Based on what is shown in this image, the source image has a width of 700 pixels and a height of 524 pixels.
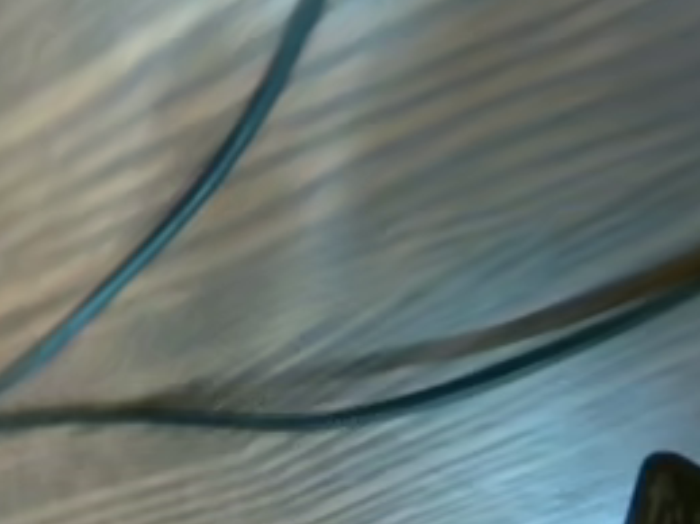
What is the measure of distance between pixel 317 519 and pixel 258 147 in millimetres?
89

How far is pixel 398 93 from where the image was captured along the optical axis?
0.562ft

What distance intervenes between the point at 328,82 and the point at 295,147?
0.015 m

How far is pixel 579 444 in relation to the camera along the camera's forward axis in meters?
0.193

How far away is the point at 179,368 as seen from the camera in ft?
0.659

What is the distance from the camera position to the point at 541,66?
0.545 ft

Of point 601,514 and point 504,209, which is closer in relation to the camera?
point 504,209

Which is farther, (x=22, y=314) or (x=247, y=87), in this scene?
(x=22, y=314)

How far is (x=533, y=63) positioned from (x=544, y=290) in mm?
45

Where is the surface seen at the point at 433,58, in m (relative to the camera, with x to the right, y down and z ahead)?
(0.015, -0.039, 0.168)

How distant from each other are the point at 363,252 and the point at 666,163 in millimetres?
59

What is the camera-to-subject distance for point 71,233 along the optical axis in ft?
0.631

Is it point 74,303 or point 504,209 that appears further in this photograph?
point 74,303

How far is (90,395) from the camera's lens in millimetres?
207

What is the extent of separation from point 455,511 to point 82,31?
0.132 meters

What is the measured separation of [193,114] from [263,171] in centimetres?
1.9

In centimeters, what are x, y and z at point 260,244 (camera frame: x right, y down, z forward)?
(-1.9, -0.4, 18.7)

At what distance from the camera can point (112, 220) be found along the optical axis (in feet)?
0.622

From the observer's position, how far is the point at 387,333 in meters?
0.190

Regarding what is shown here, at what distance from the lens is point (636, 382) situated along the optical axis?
186 mm

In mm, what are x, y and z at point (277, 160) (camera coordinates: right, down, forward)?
(-15, -21, 180)
